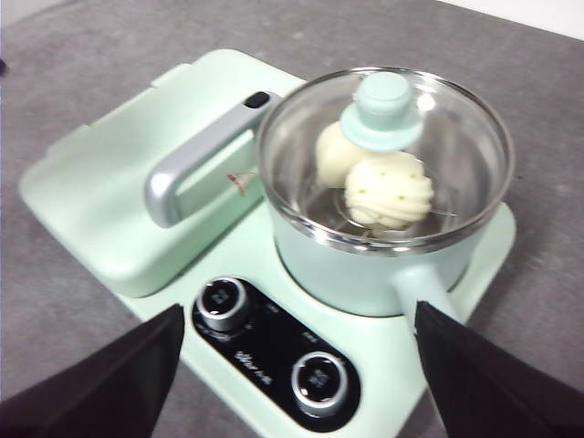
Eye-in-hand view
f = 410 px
Laying a cloth over one half of the frame, right or left, which half leaves the silver handle covered?
left
If someone wants to set a spoon beside the griddle lid on the side opposite the gripper, which side, left or right, in the camera's view should they use?
left
Suppose the image were accidentally flipped horizontally. Would the smooth bun seen at (338, 153) then show up to the left or right of the silver handle?
left
If this image were rotated 180 degrees, which side of the griddle lid would the gripper be on, left or right?
left
